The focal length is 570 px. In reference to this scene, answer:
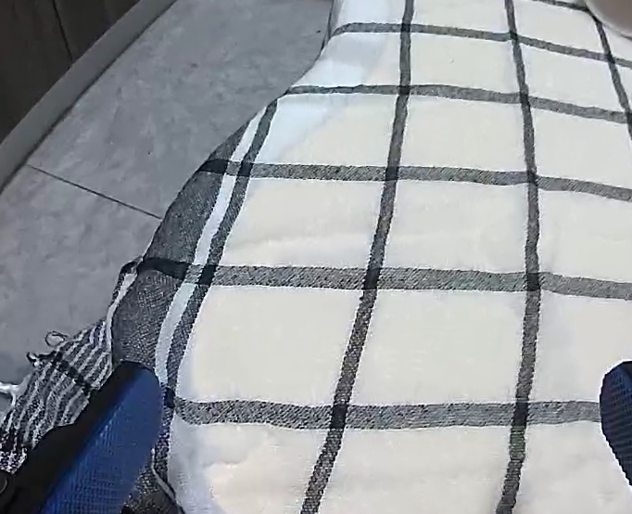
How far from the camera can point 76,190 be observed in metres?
0.85

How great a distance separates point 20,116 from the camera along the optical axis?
2.608 feet

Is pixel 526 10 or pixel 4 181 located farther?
pixel 4 181

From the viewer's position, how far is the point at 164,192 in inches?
33.36

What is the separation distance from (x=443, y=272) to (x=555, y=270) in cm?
4.6

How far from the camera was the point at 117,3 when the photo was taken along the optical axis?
0.91 metres

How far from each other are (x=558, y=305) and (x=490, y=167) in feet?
0.23

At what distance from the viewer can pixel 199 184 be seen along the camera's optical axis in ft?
0.76

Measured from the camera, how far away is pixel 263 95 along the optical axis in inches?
37.66

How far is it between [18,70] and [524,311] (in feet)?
2.69

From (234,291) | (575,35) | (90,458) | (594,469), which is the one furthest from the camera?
(575,35)

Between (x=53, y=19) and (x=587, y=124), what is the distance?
815 mm

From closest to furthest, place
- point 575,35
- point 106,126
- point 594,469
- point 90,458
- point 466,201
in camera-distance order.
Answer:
1. point 90,458
2. point 594,469
3. point 466,201
4. point 575,35
5. point 106,126

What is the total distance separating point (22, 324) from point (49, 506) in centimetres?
76.2

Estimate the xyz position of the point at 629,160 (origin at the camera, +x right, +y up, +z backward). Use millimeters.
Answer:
(150, 45, -242)

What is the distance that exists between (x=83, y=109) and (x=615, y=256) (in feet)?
3.09

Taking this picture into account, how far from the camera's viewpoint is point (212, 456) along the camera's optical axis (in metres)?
0.17

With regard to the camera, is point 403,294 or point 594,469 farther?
point 403,294

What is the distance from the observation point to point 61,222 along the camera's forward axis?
0.81m

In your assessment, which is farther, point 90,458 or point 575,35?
point 575,35

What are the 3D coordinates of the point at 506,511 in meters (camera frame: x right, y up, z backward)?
(0.058, -0.082, -0.160)

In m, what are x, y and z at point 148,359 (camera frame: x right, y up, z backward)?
(-0.055, -0.034, -0.179)

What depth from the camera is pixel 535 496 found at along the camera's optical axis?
0.532 ft
